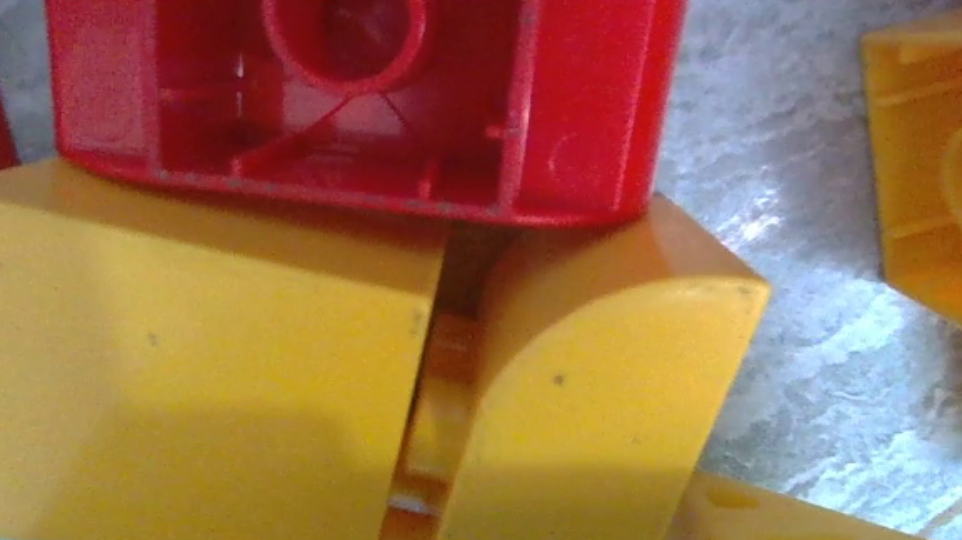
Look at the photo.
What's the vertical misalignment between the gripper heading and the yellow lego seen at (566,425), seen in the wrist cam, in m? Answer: up: 0.036 m
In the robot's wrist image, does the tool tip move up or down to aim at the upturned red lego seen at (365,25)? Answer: up
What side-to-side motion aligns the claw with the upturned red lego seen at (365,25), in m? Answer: left: 0.014 m
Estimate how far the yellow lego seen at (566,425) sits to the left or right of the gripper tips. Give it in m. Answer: right: 0.005 m
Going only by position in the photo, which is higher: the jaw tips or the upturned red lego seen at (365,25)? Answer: the upturned red lego seen at (365,25)
